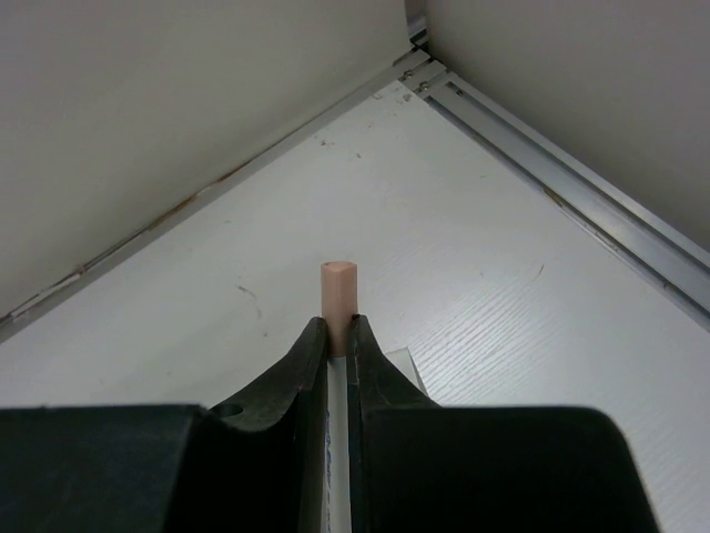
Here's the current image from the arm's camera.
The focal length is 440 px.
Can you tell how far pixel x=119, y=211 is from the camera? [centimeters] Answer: It's roughly 46.0 cm from the lens.
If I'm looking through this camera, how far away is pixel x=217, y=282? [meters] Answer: I'd estimate 0.414 m.
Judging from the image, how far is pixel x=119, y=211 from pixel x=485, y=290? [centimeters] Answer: 37.9 cm or so.
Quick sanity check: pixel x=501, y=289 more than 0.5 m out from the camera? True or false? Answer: False
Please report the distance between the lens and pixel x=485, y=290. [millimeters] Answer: About 351 mm.
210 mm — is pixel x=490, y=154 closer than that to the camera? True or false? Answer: False
